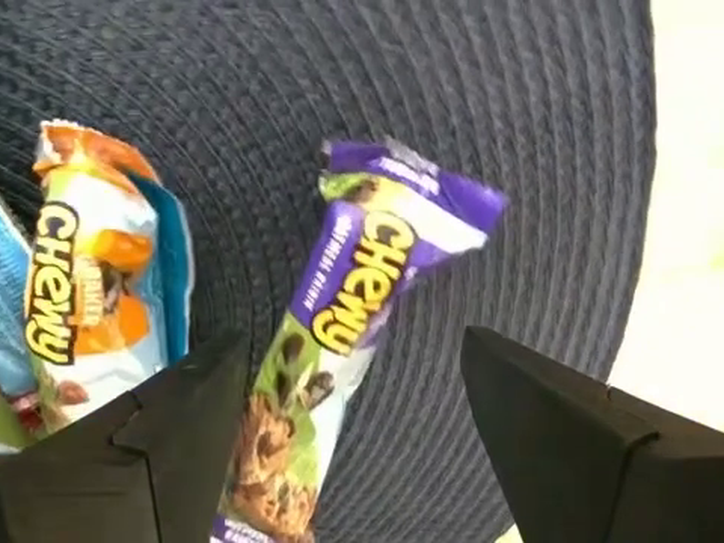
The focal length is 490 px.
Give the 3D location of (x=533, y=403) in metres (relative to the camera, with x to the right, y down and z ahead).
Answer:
(0.028, 0.021, 0.082)

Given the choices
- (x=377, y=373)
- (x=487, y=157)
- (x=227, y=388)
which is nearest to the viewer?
(x=227, y=388)

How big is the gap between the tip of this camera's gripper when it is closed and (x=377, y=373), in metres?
0.041

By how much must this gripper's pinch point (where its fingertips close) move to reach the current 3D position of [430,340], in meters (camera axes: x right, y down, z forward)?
(0.019, 0.002, 0.037)

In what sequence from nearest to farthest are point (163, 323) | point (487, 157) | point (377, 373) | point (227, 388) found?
point (227, 388), point (163, 323), point (487, 157), point (377, 373)

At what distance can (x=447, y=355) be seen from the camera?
15.0 centimetres

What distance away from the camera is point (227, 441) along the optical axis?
0.088 meters

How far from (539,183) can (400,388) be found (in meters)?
0.071

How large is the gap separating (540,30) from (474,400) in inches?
3.41

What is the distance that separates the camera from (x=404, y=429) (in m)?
0.159

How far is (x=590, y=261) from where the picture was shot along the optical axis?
145mm

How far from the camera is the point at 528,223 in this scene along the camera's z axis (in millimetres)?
137

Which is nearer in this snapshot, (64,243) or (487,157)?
(64,243)

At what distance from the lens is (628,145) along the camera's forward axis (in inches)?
5.28

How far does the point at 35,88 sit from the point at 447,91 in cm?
9.5

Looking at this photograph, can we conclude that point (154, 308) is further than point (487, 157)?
No

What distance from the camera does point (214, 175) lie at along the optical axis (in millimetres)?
119

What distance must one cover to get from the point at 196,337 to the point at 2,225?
57 millimetres

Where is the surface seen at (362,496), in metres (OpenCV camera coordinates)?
(0.000, 0.076, 0.167)

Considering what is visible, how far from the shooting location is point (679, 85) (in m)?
0.132

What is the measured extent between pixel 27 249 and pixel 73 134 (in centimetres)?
2.7

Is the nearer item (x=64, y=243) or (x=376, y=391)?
(x=64, y=243)

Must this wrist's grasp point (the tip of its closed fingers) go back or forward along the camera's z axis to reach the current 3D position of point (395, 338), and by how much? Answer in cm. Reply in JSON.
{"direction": "forward", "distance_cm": 3.5}

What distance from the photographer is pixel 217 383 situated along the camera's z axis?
0.263 ft

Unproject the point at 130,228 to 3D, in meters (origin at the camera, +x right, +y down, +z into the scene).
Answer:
(-0.046, -0.009, 0.095)

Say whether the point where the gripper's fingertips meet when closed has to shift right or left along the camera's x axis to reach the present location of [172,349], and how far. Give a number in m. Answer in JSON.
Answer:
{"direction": "left", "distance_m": 0.045}

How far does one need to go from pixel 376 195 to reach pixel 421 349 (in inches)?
2.37
